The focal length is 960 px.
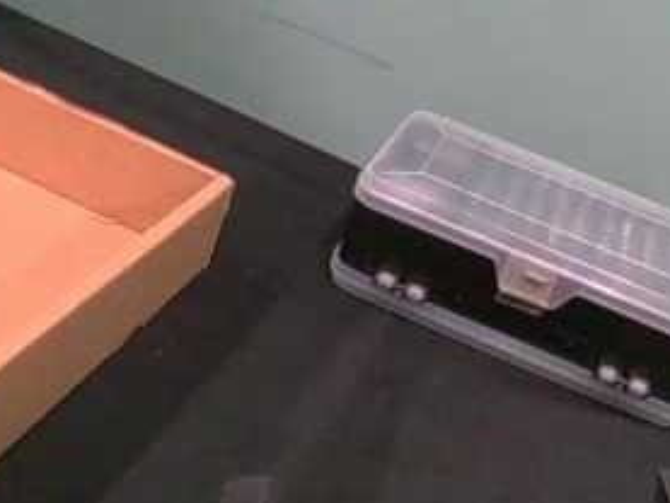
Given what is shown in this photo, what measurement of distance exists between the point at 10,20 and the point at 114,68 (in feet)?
0.209

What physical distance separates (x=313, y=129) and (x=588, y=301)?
466mm

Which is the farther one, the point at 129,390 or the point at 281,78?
the point at 281,78

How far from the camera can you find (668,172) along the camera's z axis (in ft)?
2.275

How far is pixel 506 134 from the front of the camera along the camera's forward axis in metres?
0.732

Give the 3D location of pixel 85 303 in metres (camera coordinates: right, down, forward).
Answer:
(-0.071, 0.014, 0.278)

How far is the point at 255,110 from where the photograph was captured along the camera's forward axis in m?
0.810

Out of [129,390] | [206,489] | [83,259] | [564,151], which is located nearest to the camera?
[206,489]

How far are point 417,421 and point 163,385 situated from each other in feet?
0.291

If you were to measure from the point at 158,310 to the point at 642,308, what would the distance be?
17.9cm

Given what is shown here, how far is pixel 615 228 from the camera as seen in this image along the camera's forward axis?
1.304 ft

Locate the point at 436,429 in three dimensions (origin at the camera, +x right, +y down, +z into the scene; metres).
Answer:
(0.036, 0.062, 0.339)

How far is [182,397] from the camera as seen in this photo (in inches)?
12.44

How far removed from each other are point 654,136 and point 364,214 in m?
0.390

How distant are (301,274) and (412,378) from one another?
0.218ft

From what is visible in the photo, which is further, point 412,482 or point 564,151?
point 564,151

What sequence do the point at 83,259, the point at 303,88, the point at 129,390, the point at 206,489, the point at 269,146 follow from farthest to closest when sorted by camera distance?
the point at 303,88 > the point at 269,146 > the point at 83,259 > the point at 129,390 > the point at 206,489

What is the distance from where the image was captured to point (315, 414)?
0.328 meters

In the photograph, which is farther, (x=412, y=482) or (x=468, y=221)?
(x=468, y=221)

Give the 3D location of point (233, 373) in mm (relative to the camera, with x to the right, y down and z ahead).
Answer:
(-34, 41, 333)

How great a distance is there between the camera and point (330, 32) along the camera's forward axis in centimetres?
75.3

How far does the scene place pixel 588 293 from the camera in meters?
0.361

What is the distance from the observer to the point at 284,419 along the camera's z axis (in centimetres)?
32.2
